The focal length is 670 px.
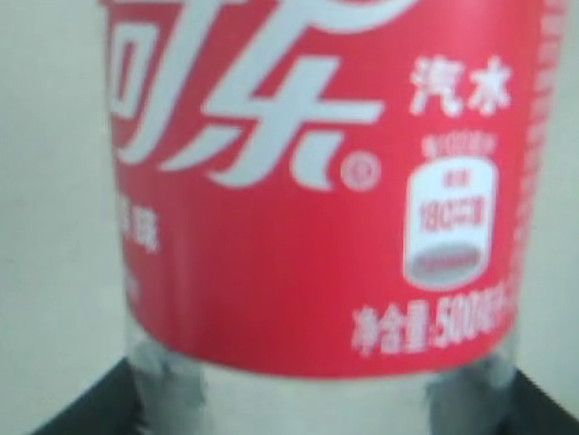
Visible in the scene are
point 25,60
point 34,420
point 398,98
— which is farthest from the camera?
point 34,420

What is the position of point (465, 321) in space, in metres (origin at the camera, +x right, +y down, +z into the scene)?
(0.019, 0.011, 0.073)

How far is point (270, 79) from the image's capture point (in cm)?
6.3

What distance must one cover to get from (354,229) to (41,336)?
0.160 meters

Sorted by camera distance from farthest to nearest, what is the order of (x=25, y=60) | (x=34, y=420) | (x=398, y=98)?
1. (x=34, y=420)
2. (x=25, y=60)
3. (x=398, y=98)

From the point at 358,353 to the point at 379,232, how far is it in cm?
1.3

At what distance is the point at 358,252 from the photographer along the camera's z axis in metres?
0.066

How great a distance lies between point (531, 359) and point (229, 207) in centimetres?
15.7

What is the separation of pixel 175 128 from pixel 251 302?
0.063 ft

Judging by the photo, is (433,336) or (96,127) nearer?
(433,336)

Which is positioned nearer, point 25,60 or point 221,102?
point 221,102

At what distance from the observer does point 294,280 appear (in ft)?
0.221

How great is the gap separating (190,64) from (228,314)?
1.01 inches

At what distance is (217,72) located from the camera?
2.51 inches

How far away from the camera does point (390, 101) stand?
6.3 cm

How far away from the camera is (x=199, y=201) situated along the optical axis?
0.068m

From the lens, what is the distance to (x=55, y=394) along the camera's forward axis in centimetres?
20.6

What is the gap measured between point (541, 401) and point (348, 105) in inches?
2.03

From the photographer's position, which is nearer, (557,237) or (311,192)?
(311,192)

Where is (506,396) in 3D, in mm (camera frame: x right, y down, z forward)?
(29, 24, 89)

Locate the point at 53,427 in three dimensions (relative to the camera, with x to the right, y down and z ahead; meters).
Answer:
(-0.028, 0.025, 0.083)

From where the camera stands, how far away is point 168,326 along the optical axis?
0.250 feet

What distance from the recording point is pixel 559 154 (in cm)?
17.9
